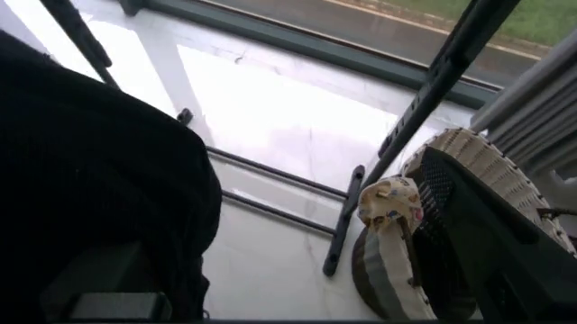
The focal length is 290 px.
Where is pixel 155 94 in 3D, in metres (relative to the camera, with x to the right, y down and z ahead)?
(-0.570, -0.296, 1.258)

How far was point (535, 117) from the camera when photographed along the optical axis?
3.105 ft

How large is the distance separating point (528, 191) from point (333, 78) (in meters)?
0.886

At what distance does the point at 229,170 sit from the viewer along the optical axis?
1113 mm

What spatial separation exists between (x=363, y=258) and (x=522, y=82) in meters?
0.750

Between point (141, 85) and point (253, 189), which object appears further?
point (141, 85)

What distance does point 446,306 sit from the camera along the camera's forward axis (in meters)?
0.847

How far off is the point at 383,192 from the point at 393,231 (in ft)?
0.364

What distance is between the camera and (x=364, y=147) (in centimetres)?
117.5

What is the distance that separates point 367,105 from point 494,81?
0.530 meters

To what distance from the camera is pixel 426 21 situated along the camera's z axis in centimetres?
111.9

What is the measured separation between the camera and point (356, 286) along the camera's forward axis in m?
0.924

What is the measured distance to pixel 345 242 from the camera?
1.001 metres

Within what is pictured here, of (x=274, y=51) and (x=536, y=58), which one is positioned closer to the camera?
(x=536, y=58)

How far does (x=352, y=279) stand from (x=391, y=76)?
2.885 ft

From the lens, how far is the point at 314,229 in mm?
1023

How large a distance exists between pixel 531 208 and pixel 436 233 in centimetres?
31.8

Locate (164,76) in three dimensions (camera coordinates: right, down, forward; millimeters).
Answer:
(-549, -383, 1301)

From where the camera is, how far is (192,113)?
47.92 inches

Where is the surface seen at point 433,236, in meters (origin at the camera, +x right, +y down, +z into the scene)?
(0.468, 0.238, 0.930)
